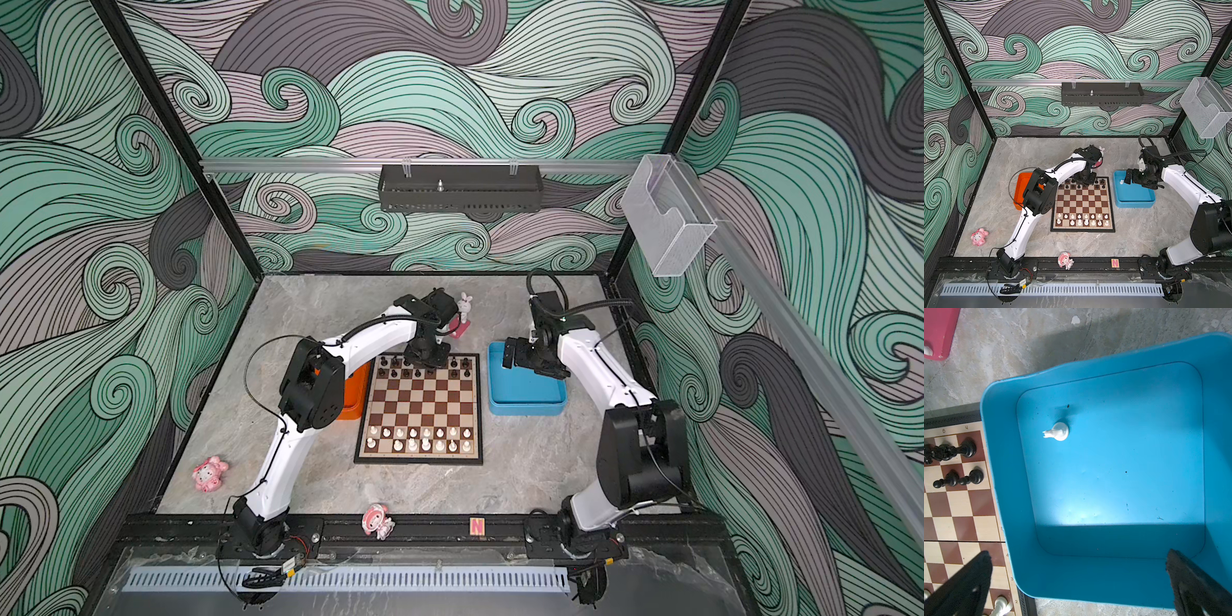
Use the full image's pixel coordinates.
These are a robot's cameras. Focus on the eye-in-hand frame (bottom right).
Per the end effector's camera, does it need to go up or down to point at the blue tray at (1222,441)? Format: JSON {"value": "up"}
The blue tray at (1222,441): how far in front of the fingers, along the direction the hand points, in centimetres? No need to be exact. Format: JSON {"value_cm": 6}
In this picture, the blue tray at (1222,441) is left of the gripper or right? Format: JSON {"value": "right"}
